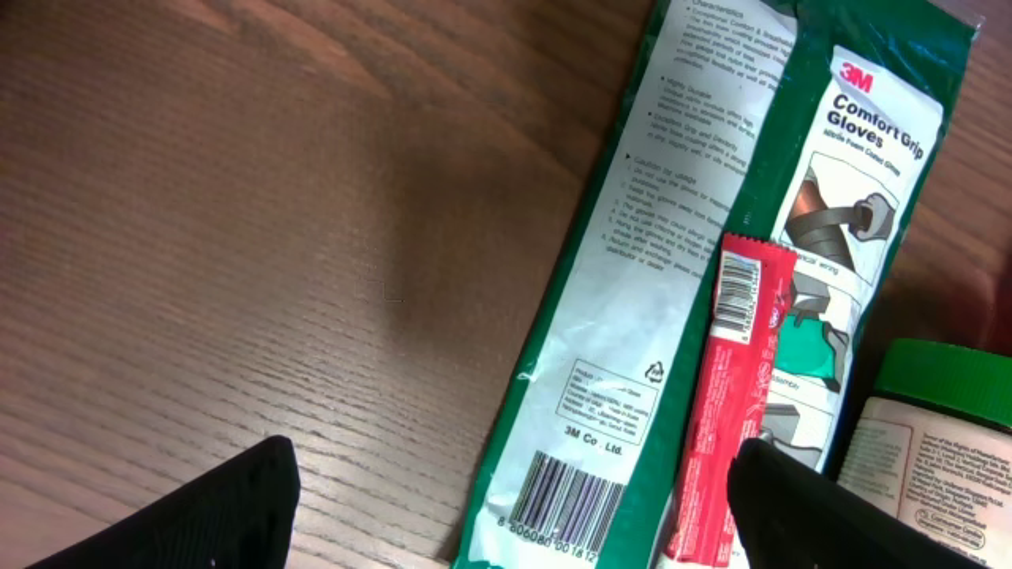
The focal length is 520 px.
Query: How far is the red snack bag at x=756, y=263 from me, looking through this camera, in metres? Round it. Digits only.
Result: 0.20
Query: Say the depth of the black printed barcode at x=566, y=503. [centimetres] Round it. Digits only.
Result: 19
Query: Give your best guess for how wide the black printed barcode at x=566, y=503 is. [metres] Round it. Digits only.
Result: 0.04
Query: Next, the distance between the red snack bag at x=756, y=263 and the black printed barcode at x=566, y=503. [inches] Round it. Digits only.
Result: 5
